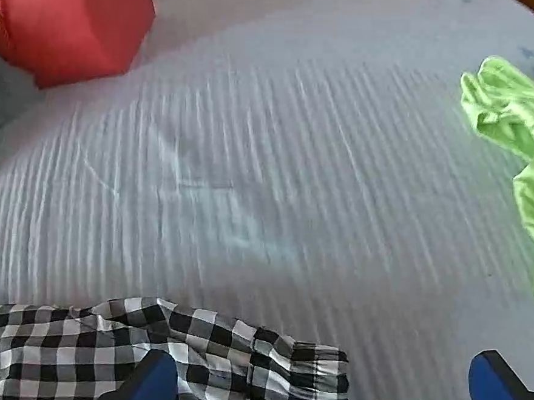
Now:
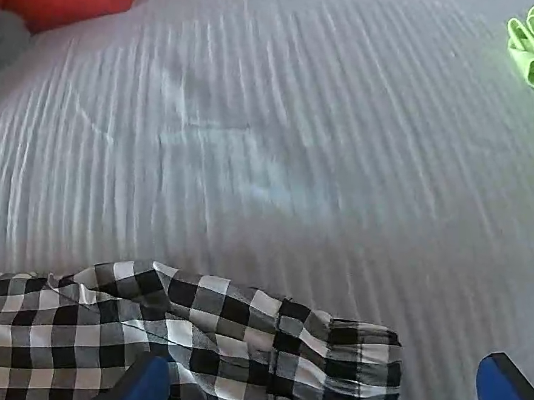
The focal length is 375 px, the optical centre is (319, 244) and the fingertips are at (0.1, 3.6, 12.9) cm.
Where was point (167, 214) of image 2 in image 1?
[166, 260]
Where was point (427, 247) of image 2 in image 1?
[377, 284]
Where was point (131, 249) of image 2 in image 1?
[138, 288]
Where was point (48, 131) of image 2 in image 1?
[61, 183]
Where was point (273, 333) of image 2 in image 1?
[250, 353]
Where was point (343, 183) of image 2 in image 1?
[308, 233]
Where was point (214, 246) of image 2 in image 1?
[205, 286]
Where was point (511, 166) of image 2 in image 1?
[456, 211]
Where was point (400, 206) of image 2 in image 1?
[355, 251]
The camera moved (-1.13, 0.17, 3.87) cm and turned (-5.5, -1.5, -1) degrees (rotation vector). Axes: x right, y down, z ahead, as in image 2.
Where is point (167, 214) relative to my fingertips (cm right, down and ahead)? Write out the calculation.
In image 1: (166, 260)
Lens distortion: too large to triangulate
Depth by eye ≈ 15.4 cm
Right of the camera ≈ -6.7 cm
Down from the camera ≈ -1.3 cm
From the fingertips = (right, down, depth) - fingertips = (-6.7, -1.3, 15.4) - (0.1, 3.6, 12.9) = (-6.8, -4.9, 2.5) cm
Between the fingers? no
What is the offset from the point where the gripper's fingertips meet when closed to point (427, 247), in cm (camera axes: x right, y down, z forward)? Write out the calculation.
In image 1: (377, 284)
Lens distortion: small
Without the rotation = (377, 284) rotated by (5.5, 1.5, 1) degrees = (386, 249)
Parallax in x = 386 - 427 = -41 px
Pixels from centre = 386 - 319 = 67 px
Depth = (focal length × move right - pixels from centre × move ahead) / parallax = (375 × (-1.13) - 67 × 3.87) / (-41) = (-423.75 - 259.29) / (-41) = -683.04 / (-41) = 16.7 cm
Right of the camera ≈ 5.0 cm
Down from the camera ≈ 0.1 cm
From the fingertips = (right, down, depth) - fingertips = (5.0, 0.1, 16.7) - (0.1, 3.6, 12.9) = (4.9, -3.5, 3.8) cm
Between the fingers? no
